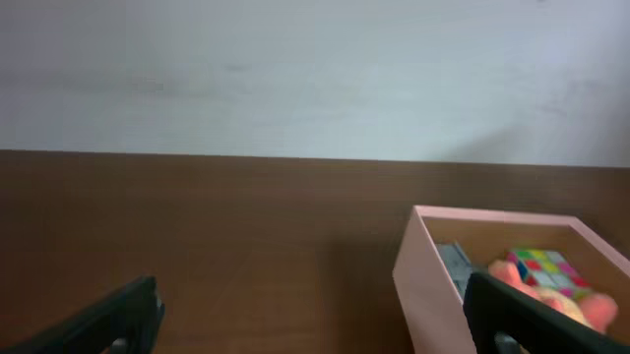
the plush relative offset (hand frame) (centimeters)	right by 25.0, then down by 16.0, then forward by 13.3
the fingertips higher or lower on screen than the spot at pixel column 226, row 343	higher
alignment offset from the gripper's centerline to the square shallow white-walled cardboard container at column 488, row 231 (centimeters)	right by 18.9, then down by 13.5
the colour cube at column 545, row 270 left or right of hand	right
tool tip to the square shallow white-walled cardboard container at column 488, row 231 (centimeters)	31.9
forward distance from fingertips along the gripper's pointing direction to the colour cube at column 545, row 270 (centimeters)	18.7
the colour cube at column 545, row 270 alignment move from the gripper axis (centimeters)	right by 24.2, then down by 16.3
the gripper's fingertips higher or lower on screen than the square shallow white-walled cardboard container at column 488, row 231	lower
